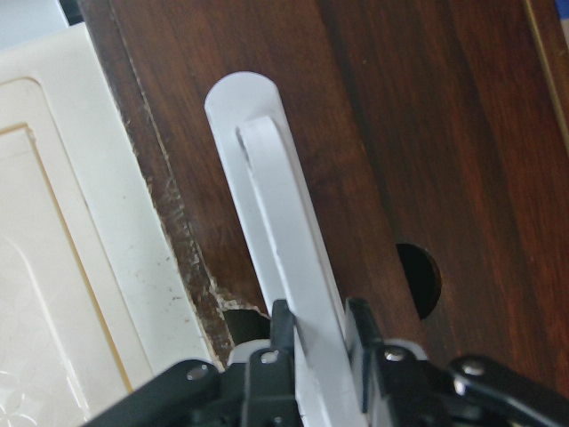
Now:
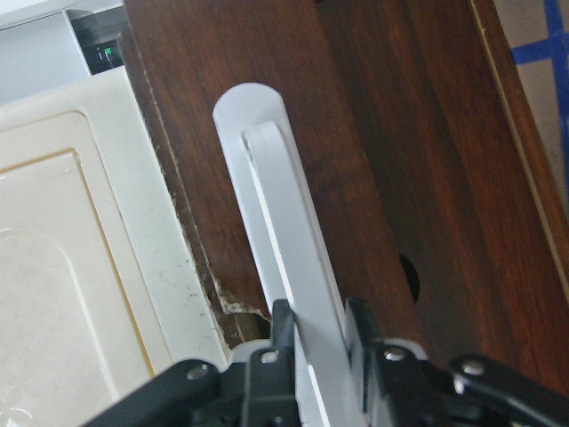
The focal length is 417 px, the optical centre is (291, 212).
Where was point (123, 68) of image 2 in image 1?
[83, 25]
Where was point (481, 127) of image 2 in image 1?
[517, 96]
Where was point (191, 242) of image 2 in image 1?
[172, 236]
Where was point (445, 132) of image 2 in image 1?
[475, 103]
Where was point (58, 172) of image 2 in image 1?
[8, 153]
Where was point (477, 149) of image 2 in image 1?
[512, 122]
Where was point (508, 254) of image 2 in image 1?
[545, 247]
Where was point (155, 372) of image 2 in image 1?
[133, 387]
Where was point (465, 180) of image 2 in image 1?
[497, 159]
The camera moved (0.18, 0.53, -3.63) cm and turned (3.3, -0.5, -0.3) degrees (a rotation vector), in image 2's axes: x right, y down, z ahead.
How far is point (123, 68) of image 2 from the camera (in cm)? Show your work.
Match in image 1: (83, 25)
Lens distortion: small
Without the rotation = (83, 25) rotated by (-3.3, 0.5, 0.3) degrees = (93, 53)
Shift in x = 93 - 123 = -30 px
Pixels from centre = 93 - 291 = -198 px
Depth = (focal length * move right - pixels from centre * move ahead) / shift = (417 * 0.18 - (-198) * (-3.63)) / (-30) = (75.06 - 718.74) / (-30) = -643.68 / (-30) = 21.5 cm
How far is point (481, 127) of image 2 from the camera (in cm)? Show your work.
Match in image 1: (517, 96)
Lens distortion: small
Without the rotation = (517, 96) rotated by (-3.3, 0.5, 0.3) degrees = (519, 122)
Shift in x = 519 - 481 = 38 px
Pixels from centre = 519 - 291 = 228 px
Depth = (focal length * move right - pixels from centre * move ahead) / shift = (417 * 0.18 - 228 * (-3.63)) / 38 = (75.06 - (-827.64)) / 38 = 902.7 / 38 = 23.8 cm
